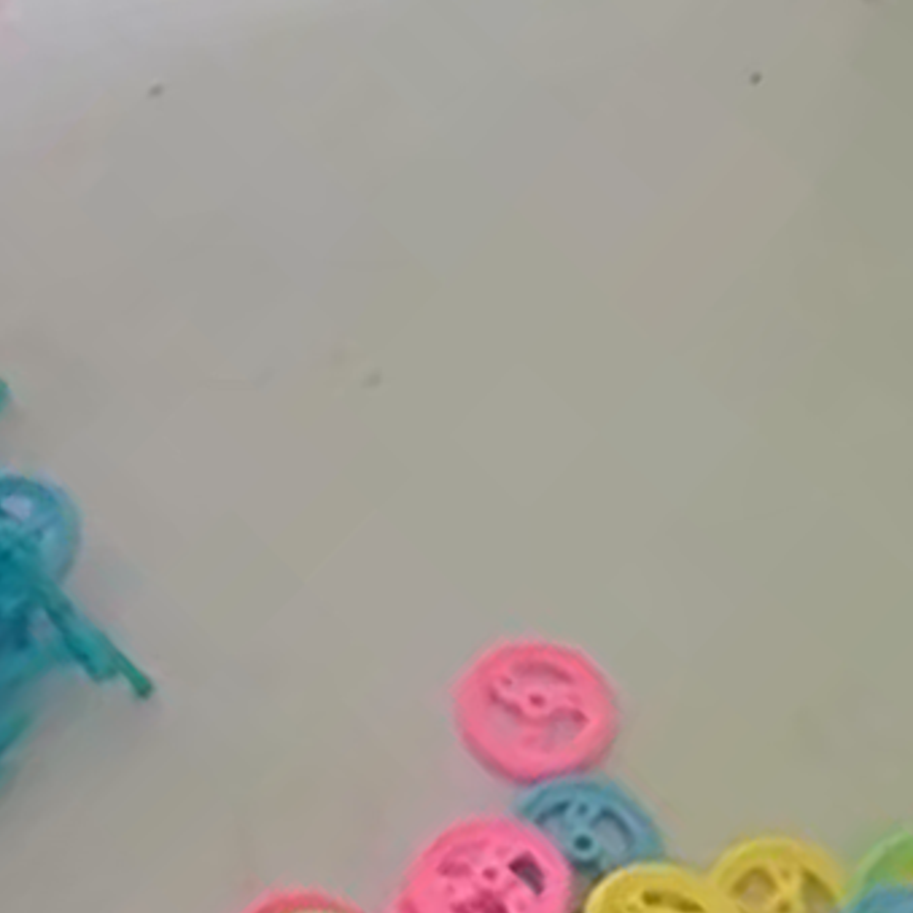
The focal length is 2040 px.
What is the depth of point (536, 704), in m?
0.405
